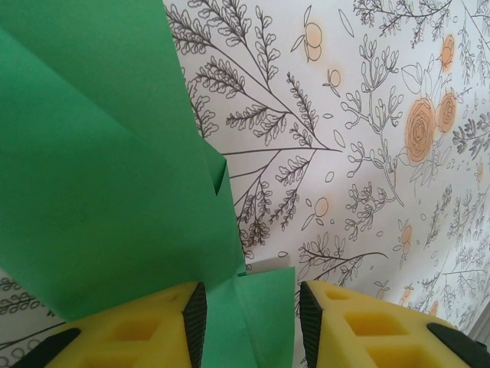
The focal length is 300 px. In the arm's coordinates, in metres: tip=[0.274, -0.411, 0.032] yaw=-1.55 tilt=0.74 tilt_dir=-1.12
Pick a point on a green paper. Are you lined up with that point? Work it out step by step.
Green paper: at (92, 169)
Where the gripper would land, going straight down: (229, 279)
Gap right in the picture: about -0.040 m
Gap up in the picture: about 0.042 m
Picture right, in the arm's axes = (cos(yaw), sin(yaw)) = (cos(-1.55), sin(-1.55)) = (0.021, -1.000)
Picture up, in the arm's axes = (-sin(yaw), cos(yaw)) = (1.000, 0.021)
Move = gap right * picture right + gap up * picture up = -0.040 * (0.021, -1.000) + 0.042 * (1.000, 0.021) = (0.041, 0.041) m
New position = tip + move = (0.274, -0.411) + (0.041, 0.041) = (0.315, -0.370) m
Length of the move = sqrt(0.041^2 + 0.041^2) = 0.058 m
Lined up (within 0.02 m)? 0.058 >= 0.02, so no
